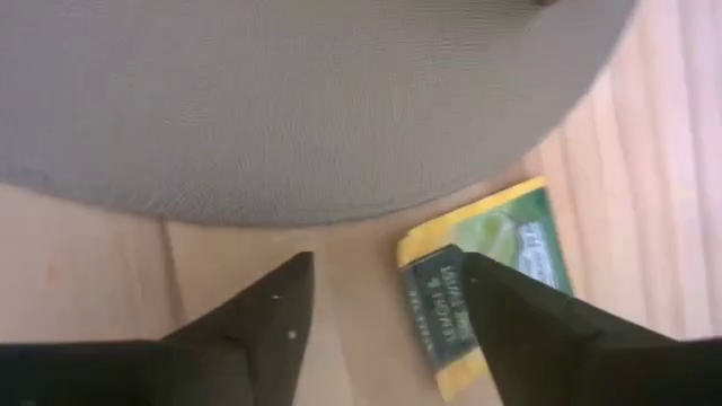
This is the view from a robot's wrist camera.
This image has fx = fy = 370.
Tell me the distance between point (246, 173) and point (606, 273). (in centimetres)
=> It comes to 17.0 centimetres.
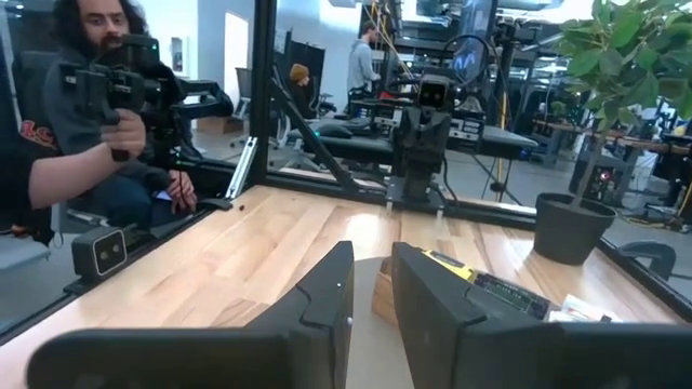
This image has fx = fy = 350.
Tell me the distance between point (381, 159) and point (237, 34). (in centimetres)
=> It comes to 417.1 centimetres.
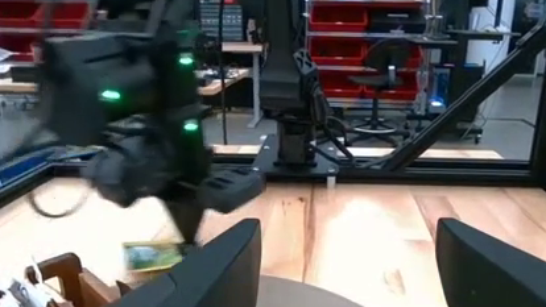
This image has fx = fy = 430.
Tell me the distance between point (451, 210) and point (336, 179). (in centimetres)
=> It comes to 16.7 centimetres.
